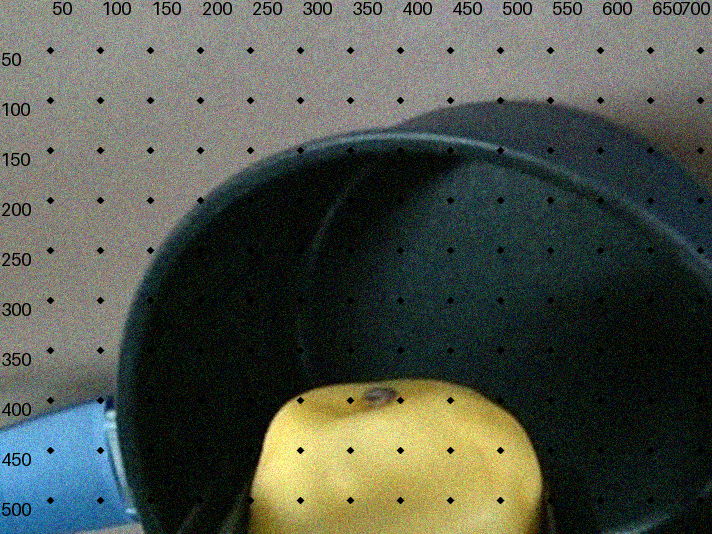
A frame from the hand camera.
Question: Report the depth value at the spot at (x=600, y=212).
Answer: The depth is 22.6 cm.

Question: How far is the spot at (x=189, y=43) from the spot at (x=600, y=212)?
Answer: It's about 14.8 cm.

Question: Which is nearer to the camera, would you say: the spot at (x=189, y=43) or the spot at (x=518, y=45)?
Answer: The spot at (x=518, y=45).

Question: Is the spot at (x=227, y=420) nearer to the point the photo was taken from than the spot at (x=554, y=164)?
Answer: no

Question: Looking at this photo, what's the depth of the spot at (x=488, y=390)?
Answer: The depth is 25.6 cm.

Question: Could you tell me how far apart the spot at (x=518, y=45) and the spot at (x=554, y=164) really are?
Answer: Just about 8.9 cm.

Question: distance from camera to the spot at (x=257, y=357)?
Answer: Roughly 26.4 cm.

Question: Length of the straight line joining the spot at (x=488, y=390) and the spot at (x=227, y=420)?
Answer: Straight line: 7.9 cm.

